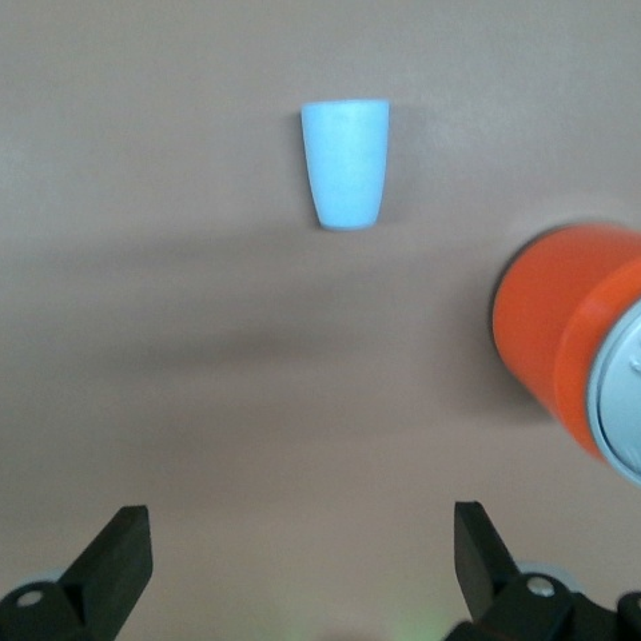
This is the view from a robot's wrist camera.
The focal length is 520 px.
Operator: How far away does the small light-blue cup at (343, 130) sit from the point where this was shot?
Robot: 415 millimeters.
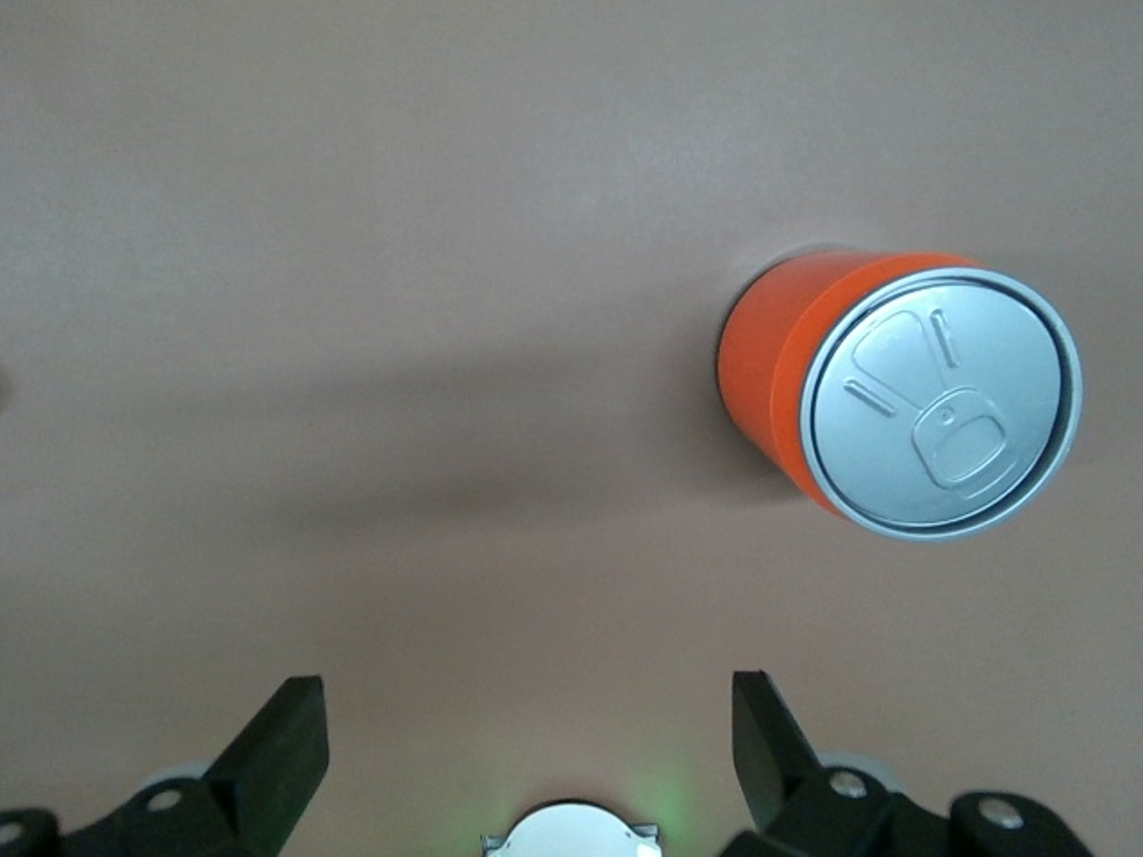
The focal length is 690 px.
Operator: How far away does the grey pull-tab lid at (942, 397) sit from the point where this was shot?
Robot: 400 millimeters.
